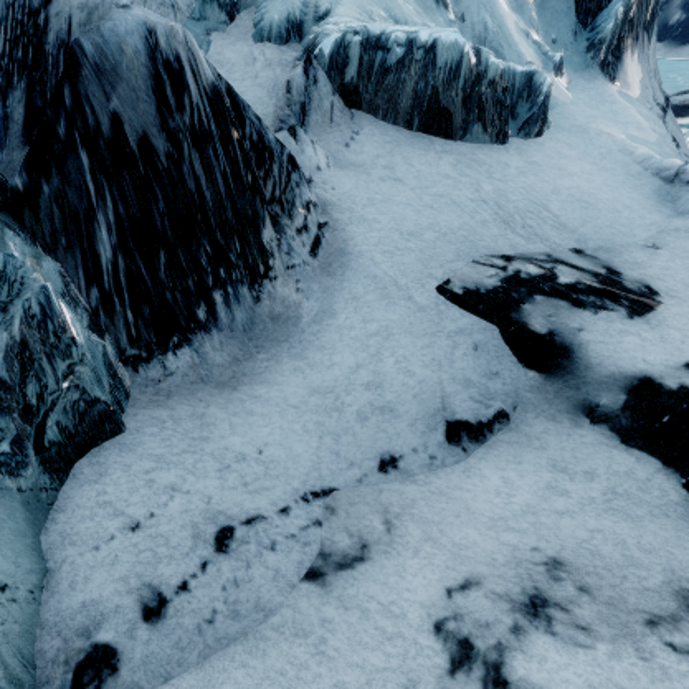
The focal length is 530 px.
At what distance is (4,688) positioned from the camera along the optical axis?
272 cm

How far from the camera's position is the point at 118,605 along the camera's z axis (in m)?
3.15

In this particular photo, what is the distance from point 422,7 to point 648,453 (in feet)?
30.4

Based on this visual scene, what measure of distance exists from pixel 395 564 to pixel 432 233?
441cm

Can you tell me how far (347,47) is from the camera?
8.18 m

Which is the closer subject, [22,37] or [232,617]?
[232,617]

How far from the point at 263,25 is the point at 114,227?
6367mm

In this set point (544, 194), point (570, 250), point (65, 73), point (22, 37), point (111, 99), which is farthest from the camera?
point (544, 194)

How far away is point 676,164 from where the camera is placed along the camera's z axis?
1019cm

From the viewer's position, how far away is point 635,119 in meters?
12.3

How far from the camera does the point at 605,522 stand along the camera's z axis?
405cm

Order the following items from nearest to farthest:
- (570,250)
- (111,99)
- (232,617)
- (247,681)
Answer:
1. (247,681)
2. (232,617)
3. (111,99)
4. (570,250)

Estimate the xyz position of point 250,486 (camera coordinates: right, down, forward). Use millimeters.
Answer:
(-732, 1090, 3966)

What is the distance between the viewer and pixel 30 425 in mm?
3267

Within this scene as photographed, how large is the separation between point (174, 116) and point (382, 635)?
13.8 ft

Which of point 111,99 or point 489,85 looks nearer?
point 111,99

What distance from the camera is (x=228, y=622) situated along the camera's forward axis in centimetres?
329

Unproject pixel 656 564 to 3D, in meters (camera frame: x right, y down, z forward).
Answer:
(2.07, 1.48, 3.73)

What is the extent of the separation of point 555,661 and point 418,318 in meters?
3.31

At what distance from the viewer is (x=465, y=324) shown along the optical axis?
5.74 m

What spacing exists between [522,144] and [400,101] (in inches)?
102

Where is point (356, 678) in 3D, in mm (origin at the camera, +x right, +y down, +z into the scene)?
(58, 1965, 3078)

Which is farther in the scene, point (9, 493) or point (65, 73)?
point (65, 73)
